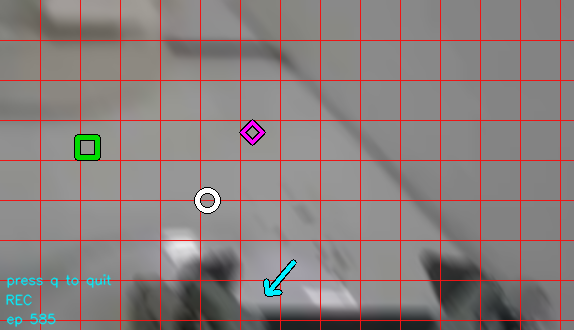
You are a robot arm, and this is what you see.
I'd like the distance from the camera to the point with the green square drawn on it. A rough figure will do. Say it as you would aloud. Thirty-eight centimetres
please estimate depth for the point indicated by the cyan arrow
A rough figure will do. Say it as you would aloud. Thirty-six centimetres
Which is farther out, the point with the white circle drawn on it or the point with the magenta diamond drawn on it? The point with the magenta diamond drawn on it
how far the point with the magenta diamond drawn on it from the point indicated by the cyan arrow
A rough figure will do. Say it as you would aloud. Fifteen centimetres
